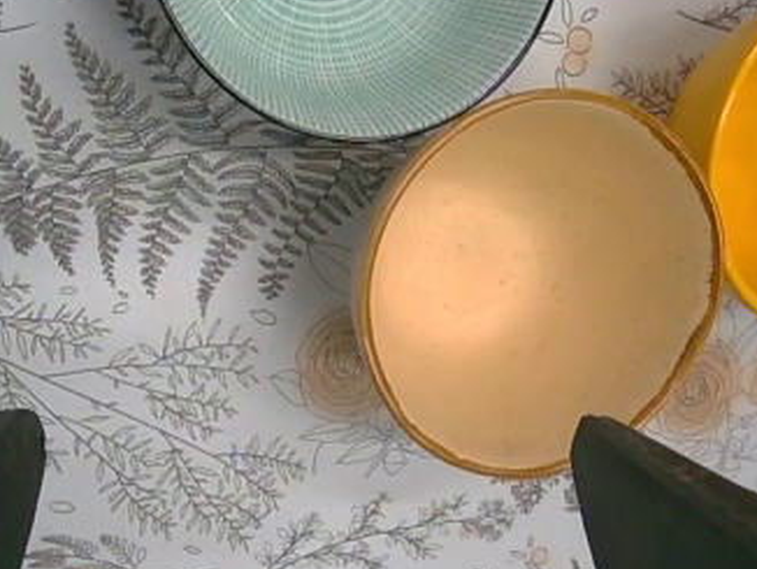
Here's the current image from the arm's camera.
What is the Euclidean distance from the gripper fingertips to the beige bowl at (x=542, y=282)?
Measured from the fingertips, the beige bowl at (x=542, y=282) is 0.181 meters away.
